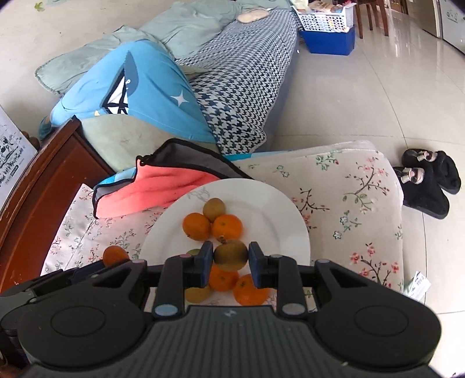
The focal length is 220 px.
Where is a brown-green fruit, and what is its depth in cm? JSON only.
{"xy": [214, 209], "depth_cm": 24.5}
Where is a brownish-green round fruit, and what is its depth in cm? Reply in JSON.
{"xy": [231, 255], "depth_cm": 13.4}
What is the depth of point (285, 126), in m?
0.860
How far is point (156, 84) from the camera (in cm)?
28.2
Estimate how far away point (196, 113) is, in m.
0.340
